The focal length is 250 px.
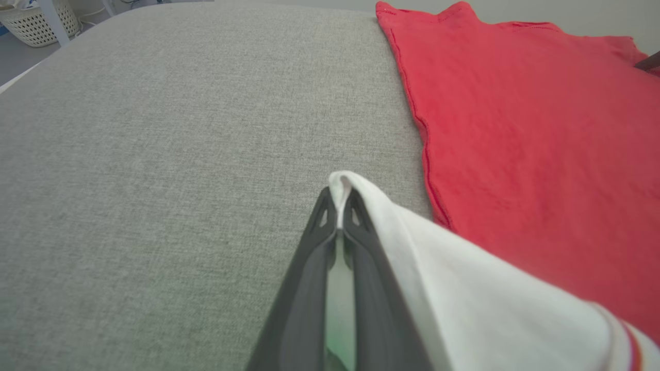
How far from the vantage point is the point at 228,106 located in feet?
0.555

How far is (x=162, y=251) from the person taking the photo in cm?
11.5

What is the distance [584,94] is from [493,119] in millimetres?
108

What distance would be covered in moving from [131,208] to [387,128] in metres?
0.151

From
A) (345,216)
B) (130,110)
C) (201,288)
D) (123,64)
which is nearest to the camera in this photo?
(345,216)

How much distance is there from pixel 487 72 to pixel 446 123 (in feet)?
0.286

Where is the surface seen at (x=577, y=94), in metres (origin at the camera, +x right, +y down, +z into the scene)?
(0.207, -0.069, 0.199)

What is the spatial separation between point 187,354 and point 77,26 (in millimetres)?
1400

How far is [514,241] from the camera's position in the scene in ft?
0.404

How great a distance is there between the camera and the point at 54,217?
0.122m

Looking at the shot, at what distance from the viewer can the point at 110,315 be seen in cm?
10.0

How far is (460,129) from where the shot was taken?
165mm

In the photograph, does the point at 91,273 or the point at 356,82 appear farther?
the point at 356,82

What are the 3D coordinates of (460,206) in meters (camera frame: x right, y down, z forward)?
(0.069, 0.016, 0.132)

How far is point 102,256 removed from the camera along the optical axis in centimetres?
11.2

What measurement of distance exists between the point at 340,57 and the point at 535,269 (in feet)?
0.637

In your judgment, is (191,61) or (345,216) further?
(191,61)

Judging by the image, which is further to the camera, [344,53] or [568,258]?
[344,53]

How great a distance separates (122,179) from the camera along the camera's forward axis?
0.444 feet

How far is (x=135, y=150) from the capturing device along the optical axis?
0.147 meters

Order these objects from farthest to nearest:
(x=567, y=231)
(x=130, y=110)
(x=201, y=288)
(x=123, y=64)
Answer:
(x=123, y=64), (x=130, y=110), (x=567, y=231), (x=201, y=288)

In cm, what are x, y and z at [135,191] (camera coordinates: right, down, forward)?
(-10.3, 0.8, 13.1)

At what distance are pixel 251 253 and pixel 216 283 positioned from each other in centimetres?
1.9
